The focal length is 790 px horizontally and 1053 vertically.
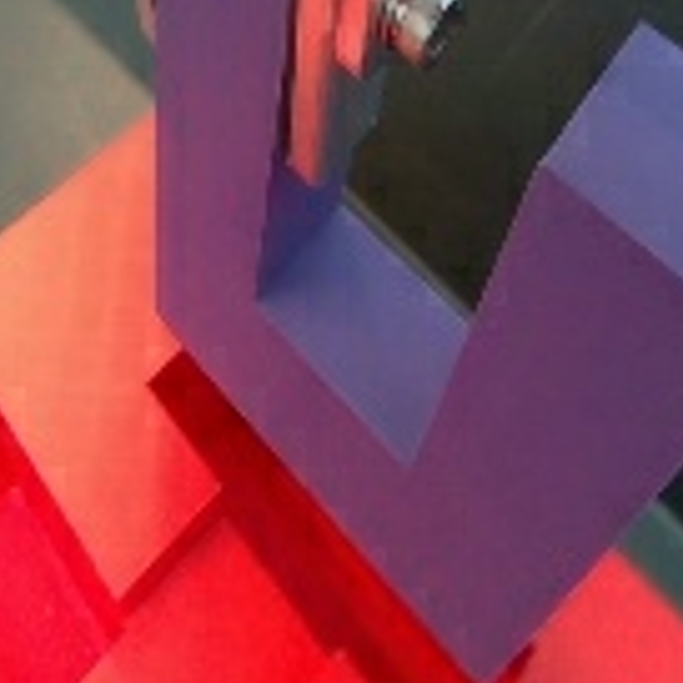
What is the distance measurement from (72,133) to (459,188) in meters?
0.162

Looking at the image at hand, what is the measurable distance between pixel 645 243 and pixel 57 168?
0.868 feet

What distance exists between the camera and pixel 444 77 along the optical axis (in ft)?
0.936

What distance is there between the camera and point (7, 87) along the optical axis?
329 millimetres

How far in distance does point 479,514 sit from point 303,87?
0.217 feet

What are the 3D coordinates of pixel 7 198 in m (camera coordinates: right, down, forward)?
(-0.136, -0.043, 0.302)

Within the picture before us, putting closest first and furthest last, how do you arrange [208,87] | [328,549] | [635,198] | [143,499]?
[635,198] → [208,87] → [143,499] → [328,549]

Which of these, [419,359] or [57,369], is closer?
[419,359]

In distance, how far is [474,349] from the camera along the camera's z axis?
131mm

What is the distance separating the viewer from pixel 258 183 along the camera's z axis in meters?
0.148

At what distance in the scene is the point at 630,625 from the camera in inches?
8.06

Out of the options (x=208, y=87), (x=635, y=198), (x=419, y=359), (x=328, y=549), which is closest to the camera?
(x=635, y=198)

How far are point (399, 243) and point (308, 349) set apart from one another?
0.502 feet

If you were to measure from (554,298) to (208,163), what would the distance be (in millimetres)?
71

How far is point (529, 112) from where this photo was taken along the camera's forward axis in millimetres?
270

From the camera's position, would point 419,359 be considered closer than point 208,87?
No

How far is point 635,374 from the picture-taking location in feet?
0.370

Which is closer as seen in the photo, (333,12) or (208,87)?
(333,12)

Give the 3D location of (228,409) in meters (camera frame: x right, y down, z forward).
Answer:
(-0.036, 0.016, 0.248)

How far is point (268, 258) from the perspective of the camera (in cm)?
16.5

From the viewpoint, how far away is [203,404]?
0.785 feet

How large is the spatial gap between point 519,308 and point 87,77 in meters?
0.271

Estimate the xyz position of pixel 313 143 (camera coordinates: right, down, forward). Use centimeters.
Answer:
(-0.5, -2.6, 13.6)
